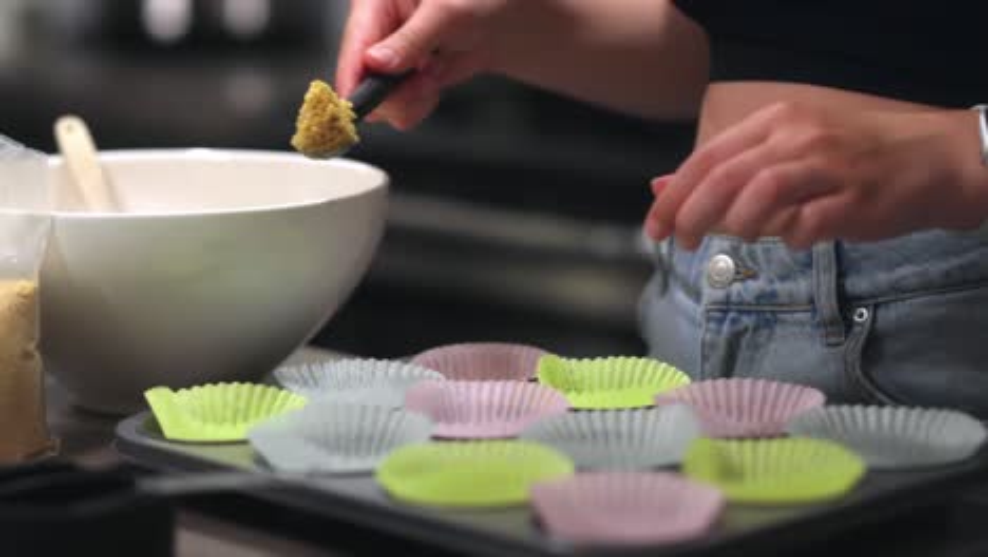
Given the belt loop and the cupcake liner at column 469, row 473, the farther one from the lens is the belt loop.
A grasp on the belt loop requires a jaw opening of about 1.1 centimeters.
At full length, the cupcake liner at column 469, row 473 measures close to 7.4 centimeters.
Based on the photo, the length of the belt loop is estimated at 4.9 centimeters.
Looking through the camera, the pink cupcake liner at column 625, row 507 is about 105.9 centimeters away.
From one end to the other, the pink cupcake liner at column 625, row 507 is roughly 7.0 centimeters.
